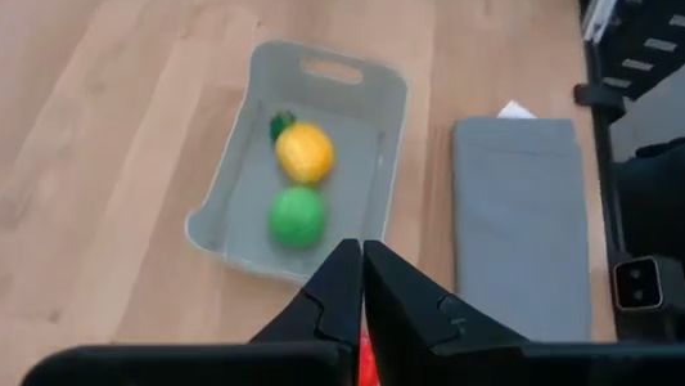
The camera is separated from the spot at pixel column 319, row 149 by 37 cm.
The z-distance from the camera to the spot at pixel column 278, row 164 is 39 cm.
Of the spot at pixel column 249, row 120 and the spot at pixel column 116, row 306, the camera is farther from the spot at pixel column 249, row 120.
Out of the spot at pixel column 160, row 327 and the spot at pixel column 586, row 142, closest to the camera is the spot at pixel column 160, row 327.
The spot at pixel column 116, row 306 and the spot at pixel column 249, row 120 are 20 cm apart.
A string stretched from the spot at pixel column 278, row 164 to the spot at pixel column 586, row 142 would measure 33 cm.
